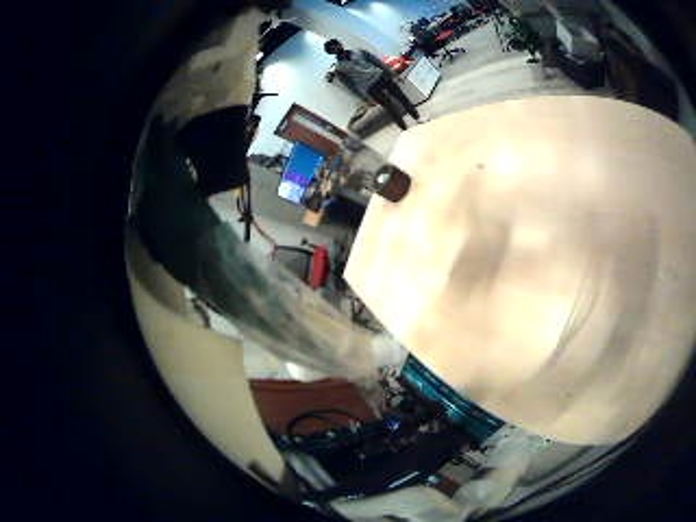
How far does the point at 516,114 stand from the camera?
0.339 meters

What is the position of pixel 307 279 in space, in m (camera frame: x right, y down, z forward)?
(-1.393, 0.627, 1.776)

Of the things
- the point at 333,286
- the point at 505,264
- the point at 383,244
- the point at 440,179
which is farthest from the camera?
the point at 333,286

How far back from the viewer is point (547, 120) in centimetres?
27.6

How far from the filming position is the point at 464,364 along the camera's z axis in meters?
0.259

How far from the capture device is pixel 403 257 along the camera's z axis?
46.6 cm

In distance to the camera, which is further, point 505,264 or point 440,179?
point 440,179

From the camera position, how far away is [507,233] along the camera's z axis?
0.292 meters

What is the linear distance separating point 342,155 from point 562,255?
533 millimetres

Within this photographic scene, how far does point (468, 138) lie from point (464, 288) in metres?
0.413

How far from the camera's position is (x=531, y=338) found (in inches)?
8.00

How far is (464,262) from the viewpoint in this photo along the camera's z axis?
0.338 metres

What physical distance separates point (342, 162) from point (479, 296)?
0.463 metres

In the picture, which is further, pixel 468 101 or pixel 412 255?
pixel 468 101

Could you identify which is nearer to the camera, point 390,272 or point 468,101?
point 390,272

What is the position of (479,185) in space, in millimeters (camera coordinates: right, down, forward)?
(147, -105, 366)

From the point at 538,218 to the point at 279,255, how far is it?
7.745 feet

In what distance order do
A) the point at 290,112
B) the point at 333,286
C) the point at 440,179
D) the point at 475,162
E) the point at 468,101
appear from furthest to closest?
the point at 290,112 → the point at 333,286 → the point at 468,101 → the point at 440,179 → the point at 475,162

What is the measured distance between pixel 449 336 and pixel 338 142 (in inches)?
169.56

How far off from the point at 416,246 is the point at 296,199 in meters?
1.896

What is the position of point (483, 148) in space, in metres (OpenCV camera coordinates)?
(0.175, -0.214, 0.384)

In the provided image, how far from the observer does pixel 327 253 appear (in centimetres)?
168.8

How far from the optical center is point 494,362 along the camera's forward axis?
0.739ft
